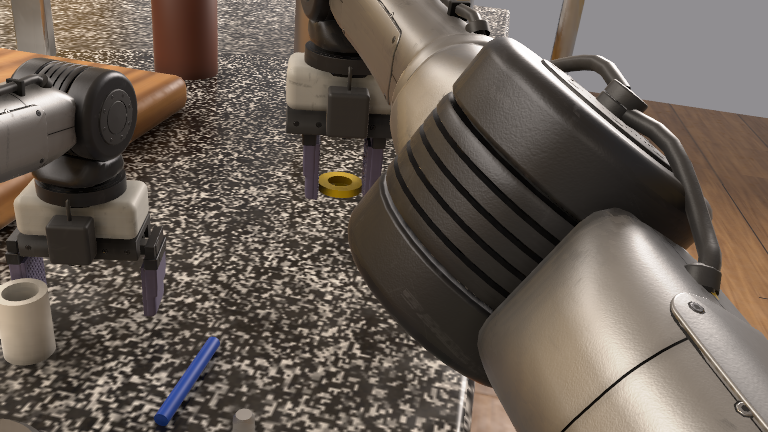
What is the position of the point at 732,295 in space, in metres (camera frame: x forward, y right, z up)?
(2.652, 1.352, -0.308)

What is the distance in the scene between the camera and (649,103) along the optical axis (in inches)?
196.37

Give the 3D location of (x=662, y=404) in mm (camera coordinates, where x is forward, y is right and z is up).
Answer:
(144, 59, -40)

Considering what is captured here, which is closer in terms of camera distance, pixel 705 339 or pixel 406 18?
pixel 705 339

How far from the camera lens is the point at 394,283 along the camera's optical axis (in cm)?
22.7

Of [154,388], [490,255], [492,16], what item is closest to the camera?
[490,255]

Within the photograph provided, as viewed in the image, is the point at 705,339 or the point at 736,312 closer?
the point at 705,339

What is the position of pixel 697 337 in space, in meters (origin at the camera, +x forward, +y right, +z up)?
(0.153, 0.070, -0.027)

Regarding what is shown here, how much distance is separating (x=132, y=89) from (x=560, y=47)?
6.456ft

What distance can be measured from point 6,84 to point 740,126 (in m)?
5.07

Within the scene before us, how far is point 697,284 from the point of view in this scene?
181mm

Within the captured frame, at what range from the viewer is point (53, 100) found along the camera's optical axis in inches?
18.92

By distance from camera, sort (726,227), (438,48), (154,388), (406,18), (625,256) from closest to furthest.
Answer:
1. (625,256)
2. (438,48)
3. (406,18)
4. (154,388)
5. (726,227)

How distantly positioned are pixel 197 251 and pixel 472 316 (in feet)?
1.92

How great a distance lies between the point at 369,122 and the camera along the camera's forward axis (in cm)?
54.8

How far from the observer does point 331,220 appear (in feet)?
2.79

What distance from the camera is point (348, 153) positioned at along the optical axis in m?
1.05

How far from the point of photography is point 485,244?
0.21m

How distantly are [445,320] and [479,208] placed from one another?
0.125 feet

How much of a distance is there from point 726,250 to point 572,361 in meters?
3.18

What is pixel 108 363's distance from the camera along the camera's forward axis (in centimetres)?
58.0

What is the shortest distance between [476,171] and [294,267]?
0.55 m

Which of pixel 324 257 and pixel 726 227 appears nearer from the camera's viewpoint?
pixel 324 257
